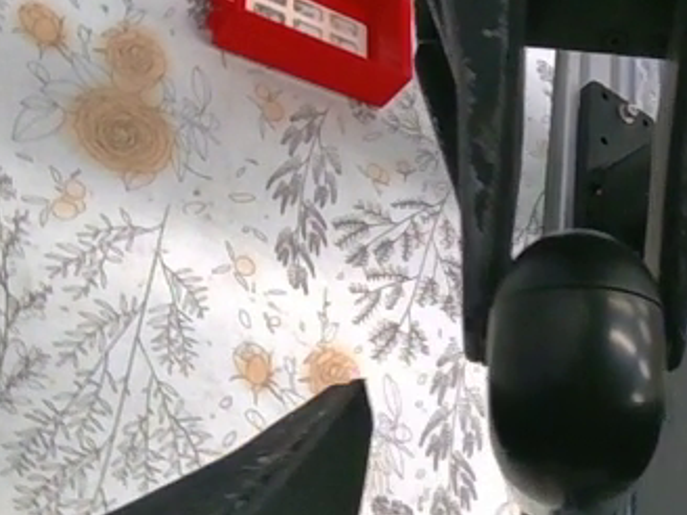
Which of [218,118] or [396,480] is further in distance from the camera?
[218,118]

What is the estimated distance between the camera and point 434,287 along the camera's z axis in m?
0.475

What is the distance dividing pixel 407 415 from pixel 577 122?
264mm

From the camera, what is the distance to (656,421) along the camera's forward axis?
0.359 ft

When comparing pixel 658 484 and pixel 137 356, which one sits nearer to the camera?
pixel 137 356

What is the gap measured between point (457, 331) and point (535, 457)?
36.3cm

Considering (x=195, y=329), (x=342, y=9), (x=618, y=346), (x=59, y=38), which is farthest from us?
(x=342, y=9)

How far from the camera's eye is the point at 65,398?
365mm

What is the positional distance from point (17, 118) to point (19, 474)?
146 mm

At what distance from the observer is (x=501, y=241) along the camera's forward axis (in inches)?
5.19

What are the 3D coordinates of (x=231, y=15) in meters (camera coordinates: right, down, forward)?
(-0.050, -0.114, 0.451)

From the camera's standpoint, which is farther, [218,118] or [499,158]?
[218,118]

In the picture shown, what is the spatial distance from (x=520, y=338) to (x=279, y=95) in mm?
378

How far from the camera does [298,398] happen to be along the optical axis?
411 mm

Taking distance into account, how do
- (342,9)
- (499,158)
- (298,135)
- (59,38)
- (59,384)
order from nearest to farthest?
(499,158)
(59,384)
(59,38)
(298,135)
(342,9)

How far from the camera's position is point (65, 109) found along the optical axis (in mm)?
415

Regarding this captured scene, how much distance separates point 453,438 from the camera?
1.449 ft

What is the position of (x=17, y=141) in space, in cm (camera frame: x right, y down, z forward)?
(-12.7, -4.6, 39.9)

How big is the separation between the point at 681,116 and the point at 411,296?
1.125ft

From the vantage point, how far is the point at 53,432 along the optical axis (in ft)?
1.173

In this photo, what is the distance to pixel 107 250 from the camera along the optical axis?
1.303 ft

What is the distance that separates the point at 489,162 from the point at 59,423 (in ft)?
0.889

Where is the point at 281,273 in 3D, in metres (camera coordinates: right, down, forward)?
(-0.026, 0.008, 0.433)
